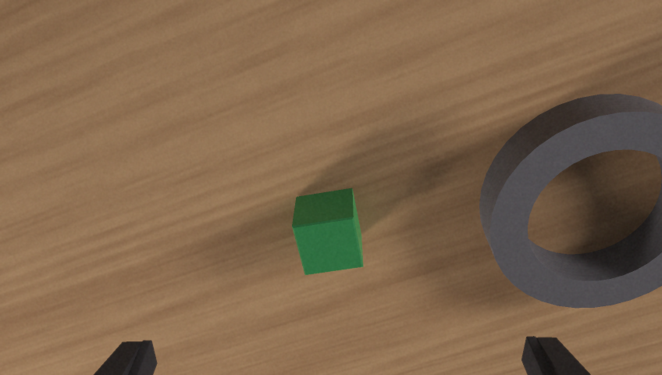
How much distance separates the camera from the surface at (627,191)?
a. 28.6 cm
b. 53.4 cm
a.
How much distance separates the camera from the block @ (328,231)?
a. 42.1 cm
b. 16.6 cm
c. 26.4 cm
c.
How much distance separates the camera from the surface at (284,23)?
a. 7.0 cm
b. 3.7 cm
c. 13.2 cm
d. 24.7 cm
d.
How much distance separates the camera from the surface at (653,109)?
a. 24.4 cm
b. 14.4 cm
a.
How much distance separates the camera from the surface at (272,141)?
a. 58.4 cm
b. 6.1 cm
c. 13.0 cm
d. 27.5 cm
d.
How much distance separates the camera from the surface at (346,191)?
a. 17.3 cm
b. 28.4 cm
b.
Report the depth value at the surface at (302,82).
a. 56.5 cm
b. 266.5 cm
c. 26.0 cm
d. 122.7 cm
c.
What's the distance from my viewpoint to the surface at (5,155)?
a. 28.2 cm
b. 50.9 cm
c. 15.6 cm
a.
